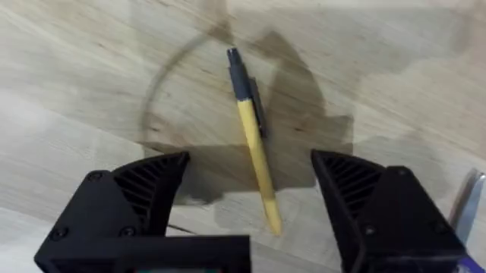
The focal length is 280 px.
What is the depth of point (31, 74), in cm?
18.7
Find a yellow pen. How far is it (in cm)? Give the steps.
Location: (254, 144)
Edge pixels: (236, 49), (278, 234)
Size in pixels = √((278 − 236)² + (234 − 49)²) = 190 px
True size ≈ 14.4 cm
Depth = focal length × true size / size in pixels = 280 × 14.4 / 190 = 21.2 cm
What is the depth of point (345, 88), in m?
0.193
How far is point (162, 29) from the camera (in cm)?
18.0
